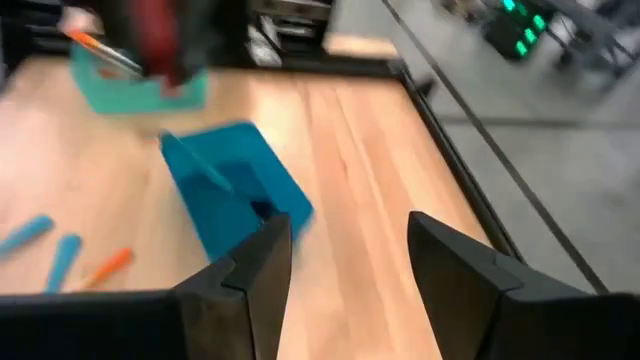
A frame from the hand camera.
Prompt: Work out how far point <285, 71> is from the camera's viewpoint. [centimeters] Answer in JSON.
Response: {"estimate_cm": 67.9}

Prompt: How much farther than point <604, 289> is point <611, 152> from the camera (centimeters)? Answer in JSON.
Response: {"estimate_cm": 81.4}

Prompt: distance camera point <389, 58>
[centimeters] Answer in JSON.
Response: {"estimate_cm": 76.3}

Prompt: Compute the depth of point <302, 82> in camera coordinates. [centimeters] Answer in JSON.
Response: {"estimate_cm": 66.8}

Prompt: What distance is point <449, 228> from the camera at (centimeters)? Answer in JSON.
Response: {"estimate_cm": 9.1}

